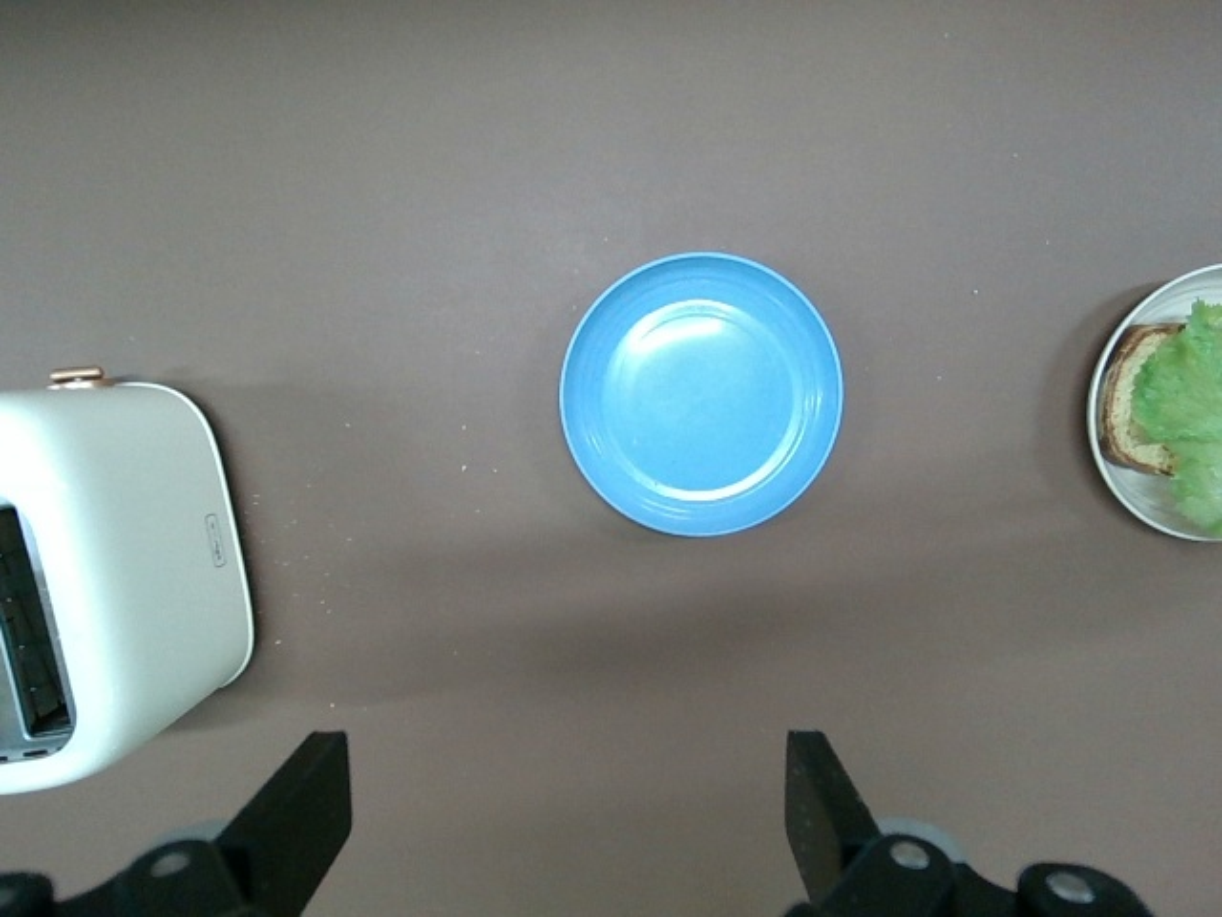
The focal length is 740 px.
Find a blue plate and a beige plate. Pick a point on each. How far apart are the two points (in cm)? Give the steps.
Blue plate: at (699, 390), depth ≈ 53.4 cm
Beige plate: at (1142, 491), depth ≈ 54.0 cm
Gap in the image plane ≈ 33.6 cm
Depth gap = 54.0 - 53.4 = 0.6 cm
Distance = sqrt(gap in the image plane^2 + depth gap^2) = sqrt(33.6^2 + 0.6^2) = 33.6 cm
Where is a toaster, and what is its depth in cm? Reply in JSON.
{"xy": [117, 574], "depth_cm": 41.1}
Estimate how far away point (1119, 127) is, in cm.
52.0
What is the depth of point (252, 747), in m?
0.575
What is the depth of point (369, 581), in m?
0.558
